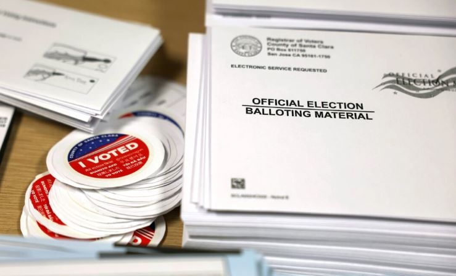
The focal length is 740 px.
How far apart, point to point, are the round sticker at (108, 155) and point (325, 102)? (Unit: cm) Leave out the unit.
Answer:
12.4
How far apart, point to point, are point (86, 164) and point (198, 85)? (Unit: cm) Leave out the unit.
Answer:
7.6
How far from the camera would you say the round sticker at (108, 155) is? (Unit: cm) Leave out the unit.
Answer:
41.5
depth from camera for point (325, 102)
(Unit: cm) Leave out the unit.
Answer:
39.9
